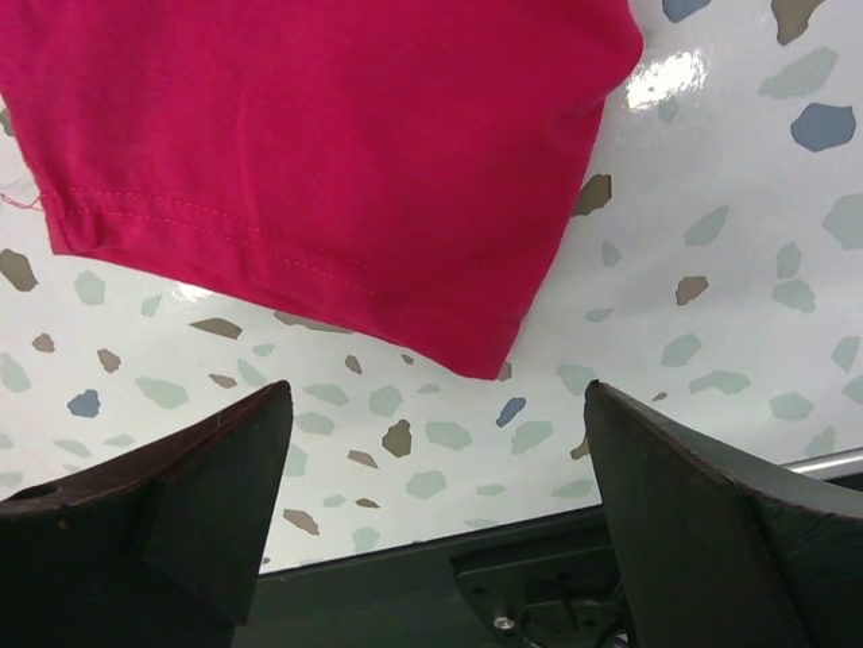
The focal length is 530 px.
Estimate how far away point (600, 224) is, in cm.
15.4
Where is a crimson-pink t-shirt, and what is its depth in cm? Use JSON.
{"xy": [364, 168], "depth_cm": 14.7}
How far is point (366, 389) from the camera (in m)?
0.197
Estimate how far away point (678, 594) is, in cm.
9.2
